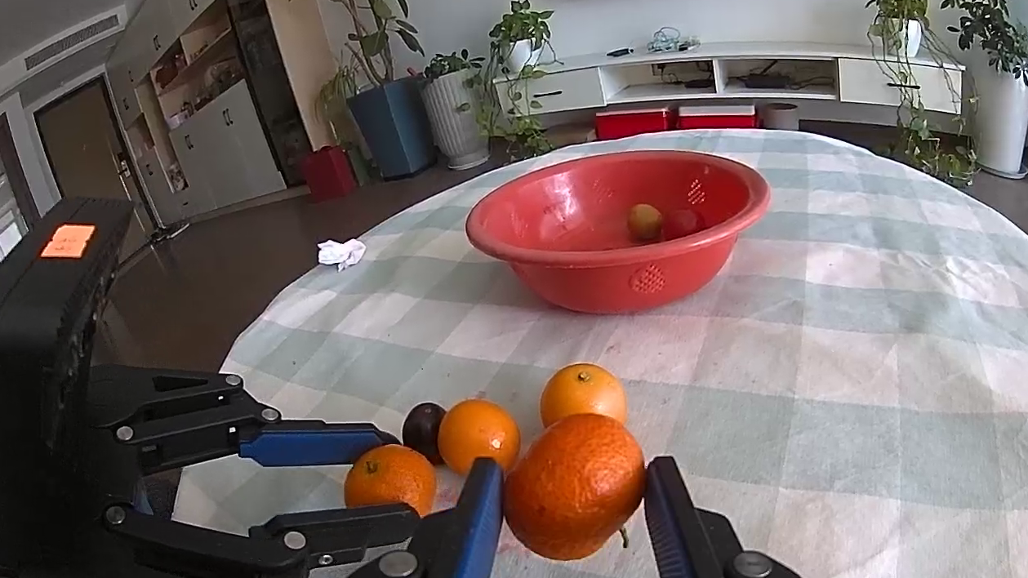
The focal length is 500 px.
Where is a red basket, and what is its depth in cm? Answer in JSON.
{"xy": [558, 224], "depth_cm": 38.5}
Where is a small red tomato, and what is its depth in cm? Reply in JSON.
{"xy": [681, 220], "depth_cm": 34.3}
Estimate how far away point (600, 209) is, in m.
0.395
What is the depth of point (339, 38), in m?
2.459
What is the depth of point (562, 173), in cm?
38.3
